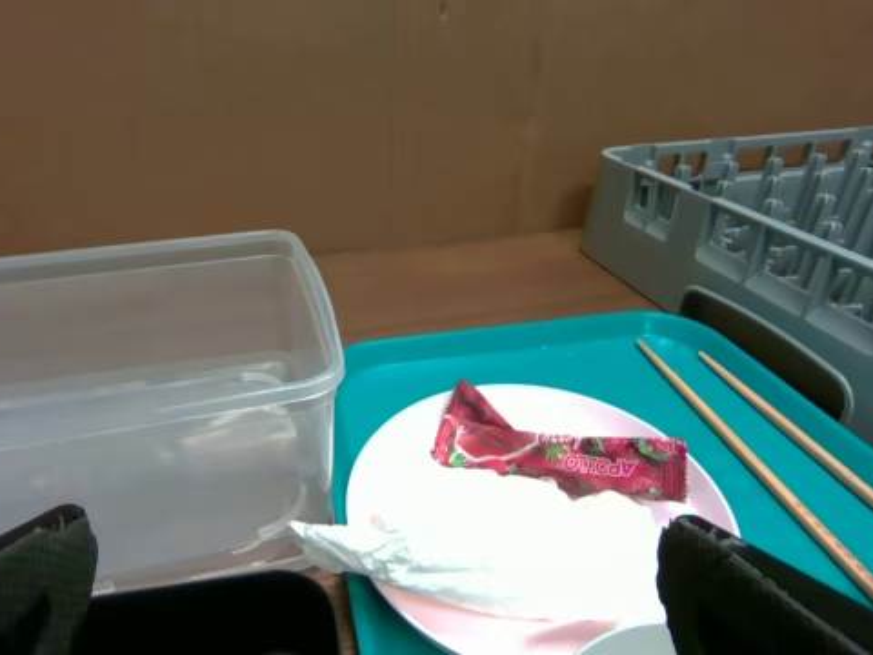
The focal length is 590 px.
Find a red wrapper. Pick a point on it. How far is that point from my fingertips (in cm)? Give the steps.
Where the fingertips would meet: at (374, 538), depth ≈ 9.5 cm
Red wrapper: at (626, 464), depth ≈ 28.7 cm
Ahead = object depth - fingertip depth = 28.7 - 9.5 = 19.2 cm
Right of the fingertips ≈ 12.1 cm
Down from the fingertips ≈ 3.2 cm
Distance = √(ahead² + right² + down²) = √(19.2² + 12.1² + 3.2²) = 22.9 cm
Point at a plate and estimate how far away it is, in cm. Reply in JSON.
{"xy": [550, 410], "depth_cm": 36.1}
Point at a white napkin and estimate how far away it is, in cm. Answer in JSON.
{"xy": [530, 554], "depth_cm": 26.5}
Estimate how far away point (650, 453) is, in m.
0.29
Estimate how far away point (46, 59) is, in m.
0.48
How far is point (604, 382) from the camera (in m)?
0.41
